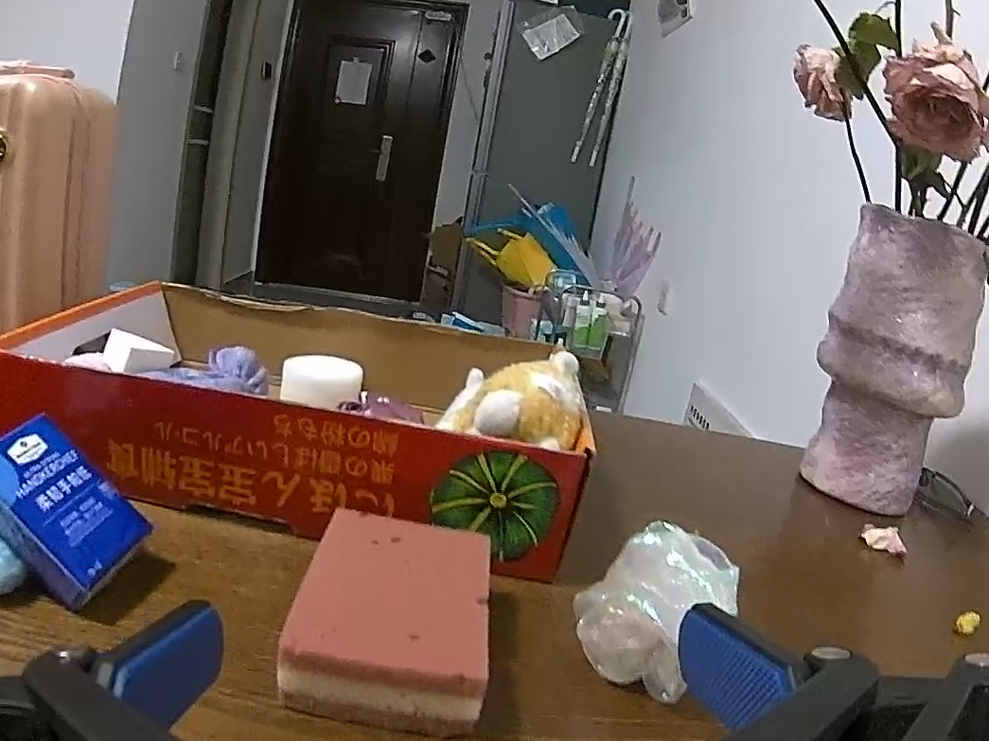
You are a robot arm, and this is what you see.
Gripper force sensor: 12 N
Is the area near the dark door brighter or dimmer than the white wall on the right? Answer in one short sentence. The area near the door is dimmer than the white wall.
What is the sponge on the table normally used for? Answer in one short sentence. It is normally used for scrubbing and cleaning things like dishes.
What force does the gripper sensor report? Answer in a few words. 12 N
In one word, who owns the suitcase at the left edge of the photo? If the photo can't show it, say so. Unknown
Does the sponge at (389, 621) surpass 0.05 metres in width? (yes/no) Yes
